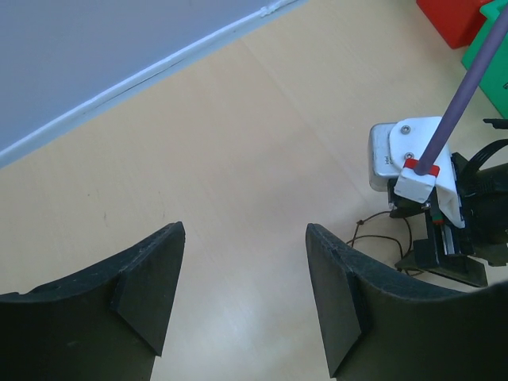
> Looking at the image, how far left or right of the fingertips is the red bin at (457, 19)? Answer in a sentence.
The arm's lateral step to align the jaws with the red bin at (457, 19) is 0.259 meters right.
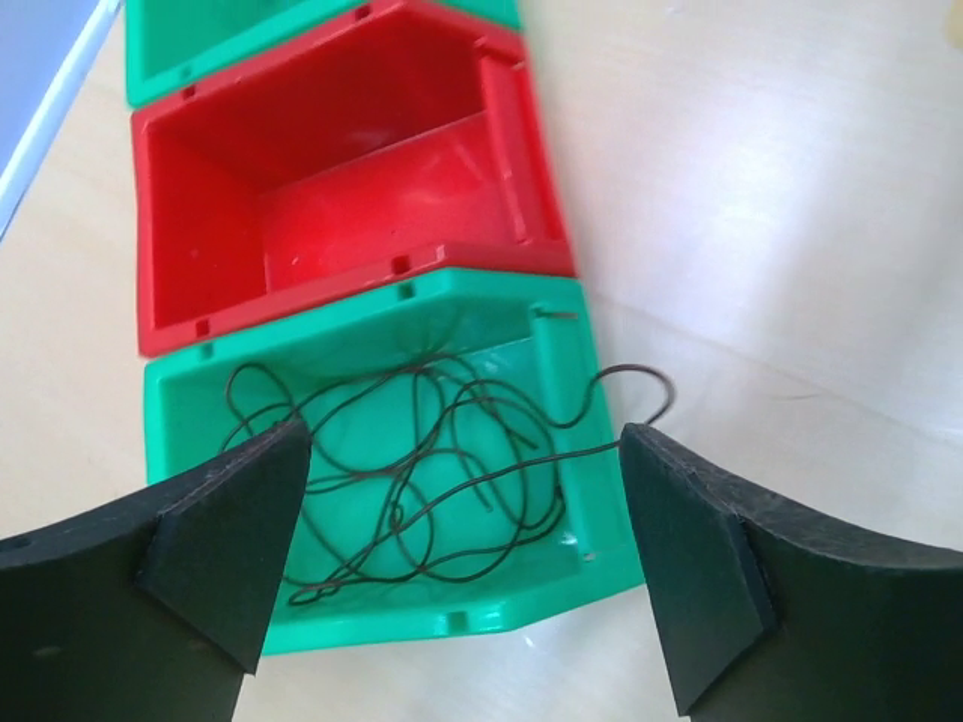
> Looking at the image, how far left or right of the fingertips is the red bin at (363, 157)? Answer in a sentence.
The arm's lateral step to align the jaws with the red bin at (363, 157) is 0.059 meters left.
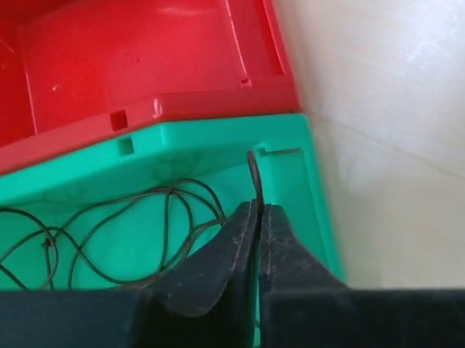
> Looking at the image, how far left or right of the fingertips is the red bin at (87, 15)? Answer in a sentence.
The arm's lateral step to align the jaws with the red bin at (87, 15) is 0.106 meters left.
